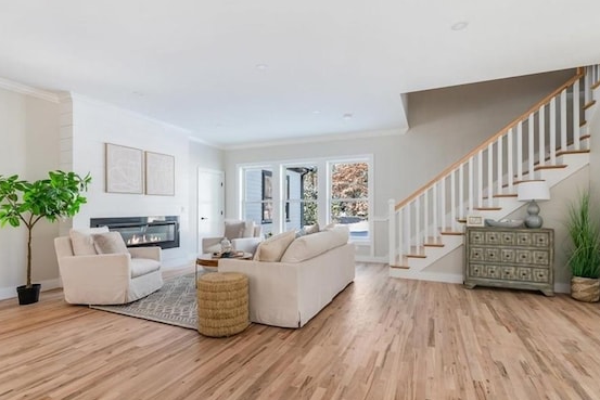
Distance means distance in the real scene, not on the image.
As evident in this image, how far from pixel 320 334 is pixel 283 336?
0.32 metres

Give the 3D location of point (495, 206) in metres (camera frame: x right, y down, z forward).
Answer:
(2.80, 0.09, 4.55)

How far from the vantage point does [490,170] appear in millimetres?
4390

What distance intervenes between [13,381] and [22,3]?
8.91 feet

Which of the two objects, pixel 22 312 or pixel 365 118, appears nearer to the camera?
pixel 22 312

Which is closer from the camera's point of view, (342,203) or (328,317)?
(328,317)

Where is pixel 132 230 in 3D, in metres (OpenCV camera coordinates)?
(-2.69, 0.49, 5.20)

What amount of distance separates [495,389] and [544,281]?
2.75 metres

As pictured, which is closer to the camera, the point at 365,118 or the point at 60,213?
the point at 60,213

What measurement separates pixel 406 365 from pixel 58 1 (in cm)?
369

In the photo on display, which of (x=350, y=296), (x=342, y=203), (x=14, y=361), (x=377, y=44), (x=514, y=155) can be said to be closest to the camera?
(x=14, y=361)

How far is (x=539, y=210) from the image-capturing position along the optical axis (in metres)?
4.18

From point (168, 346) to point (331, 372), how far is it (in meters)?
1.34

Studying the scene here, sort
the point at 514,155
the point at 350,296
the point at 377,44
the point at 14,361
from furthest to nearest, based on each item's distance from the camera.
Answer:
1. the point at 514,155
2. the point at 350,296
3. the point at 377,44
4. the point at 14,361

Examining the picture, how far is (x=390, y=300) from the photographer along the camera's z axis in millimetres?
3768

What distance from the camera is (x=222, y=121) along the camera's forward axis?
225 inches

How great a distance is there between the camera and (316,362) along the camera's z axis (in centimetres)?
227

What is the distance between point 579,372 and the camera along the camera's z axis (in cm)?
209

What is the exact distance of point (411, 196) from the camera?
198 inches

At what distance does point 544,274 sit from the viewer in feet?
12.9

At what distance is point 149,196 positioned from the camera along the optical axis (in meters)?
5.54

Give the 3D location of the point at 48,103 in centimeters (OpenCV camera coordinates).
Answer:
(-347, -133, 448)

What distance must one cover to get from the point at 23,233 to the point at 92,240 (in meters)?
1.30
